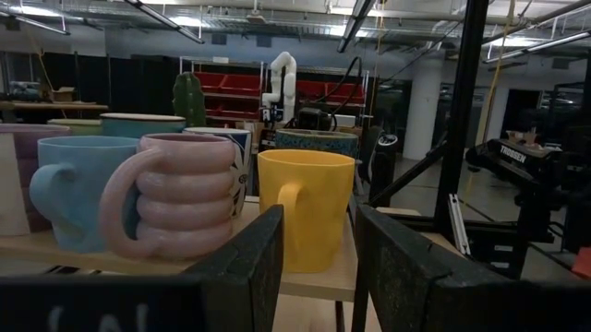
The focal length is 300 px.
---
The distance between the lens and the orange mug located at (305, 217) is 0.8 ft.
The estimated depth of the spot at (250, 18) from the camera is 14.3 ft.
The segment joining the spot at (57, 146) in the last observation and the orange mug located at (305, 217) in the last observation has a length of 0.7 ft.
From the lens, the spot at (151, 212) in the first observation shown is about 0.8 ft away.
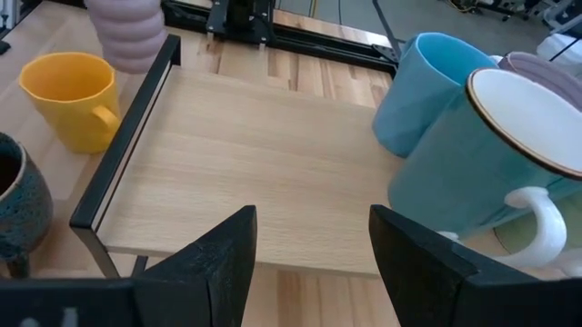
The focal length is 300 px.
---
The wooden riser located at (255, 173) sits 0.8 ft from the camera.
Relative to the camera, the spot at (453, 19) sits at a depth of 11.0 ft.
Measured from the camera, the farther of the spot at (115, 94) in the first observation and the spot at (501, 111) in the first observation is the spot at (501, 111) in the first observation.
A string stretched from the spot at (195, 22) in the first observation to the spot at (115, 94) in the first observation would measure 5.2 ft.
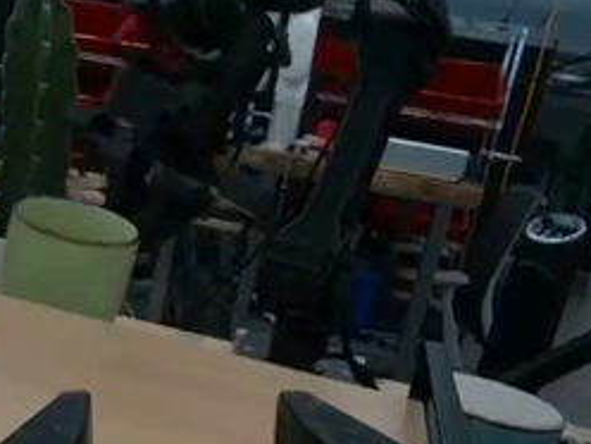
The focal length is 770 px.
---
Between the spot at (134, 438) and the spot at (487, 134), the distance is 11.6 ft.
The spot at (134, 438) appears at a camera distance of 0.9 ft.
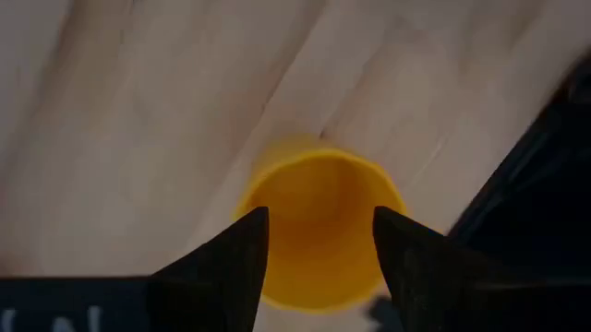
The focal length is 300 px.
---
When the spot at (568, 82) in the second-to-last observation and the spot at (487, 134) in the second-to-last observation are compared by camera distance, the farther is the spot at (568, 82) in the second-to-last observation.
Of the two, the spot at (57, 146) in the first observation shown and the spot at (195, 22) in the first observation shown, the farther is the spot at (195, 22) in the first observation shown.
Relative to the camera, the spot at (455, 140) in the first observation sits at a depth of 2.3 ft.
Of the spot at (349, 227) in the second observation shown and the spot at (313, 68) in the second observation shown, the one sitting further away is the spot at (313, 68) in the second observation shown.
